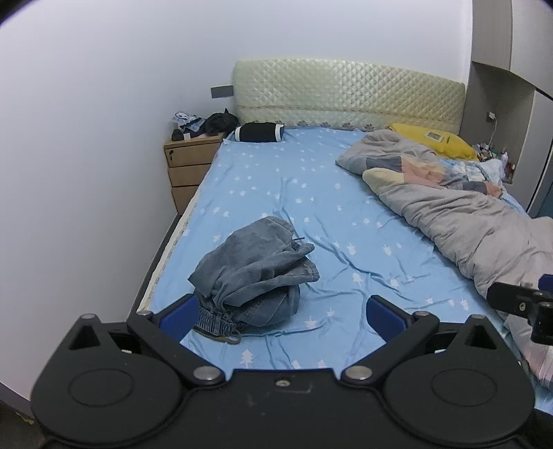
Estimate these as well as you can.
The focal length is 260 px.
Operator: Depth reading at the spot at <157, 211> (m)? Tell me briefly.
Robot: Around 1.49 m.
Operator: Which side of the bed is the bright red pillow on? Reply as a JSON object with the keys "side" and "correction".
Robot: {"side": "right", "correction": "The bright pillow is yellow, not red."}
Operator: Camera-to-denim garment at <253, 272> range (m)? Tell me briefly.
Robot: It's 0.51 m away.
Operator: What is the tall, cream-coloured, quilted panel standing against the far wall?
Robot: It is the bed's padded headboard.
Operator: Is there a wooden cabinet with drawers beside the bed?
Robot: Yes, a wooden cabinet with drawers stands beside the bed.
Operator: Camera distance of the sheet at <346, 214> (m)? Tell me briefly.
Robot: I'd estimate 0.91 m.
